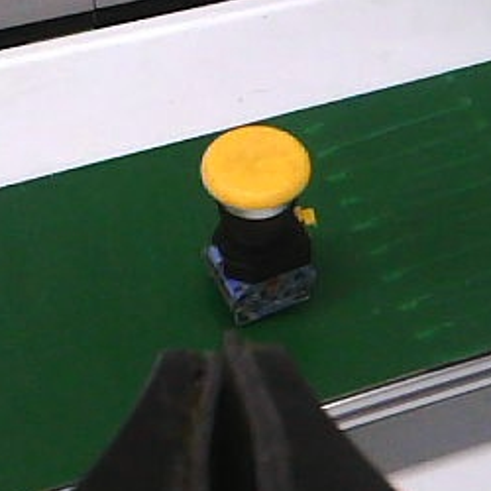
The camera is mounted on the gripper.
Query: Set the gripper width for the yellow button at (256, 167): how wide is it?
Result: 36 mm
